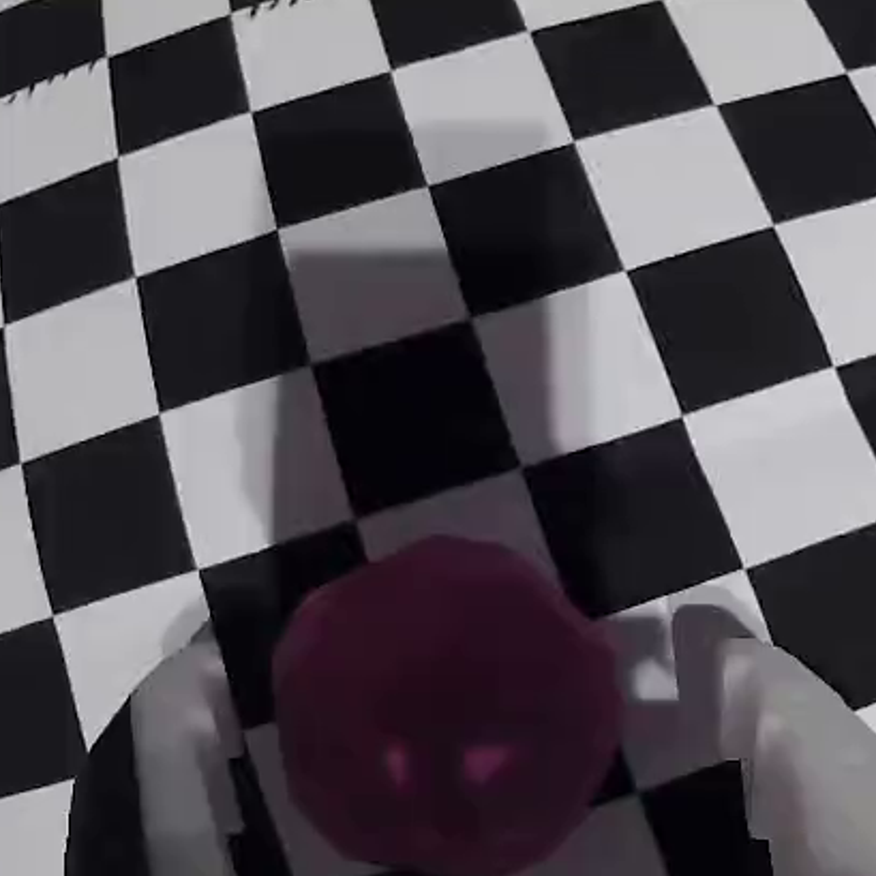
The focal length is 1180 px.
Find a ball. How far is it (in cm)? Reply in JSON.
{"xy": [446, 705], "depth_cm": 10.1}
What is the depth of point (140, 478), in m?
0.134
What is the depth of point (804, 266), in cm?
14.6
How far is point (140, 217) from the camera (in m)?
0.144
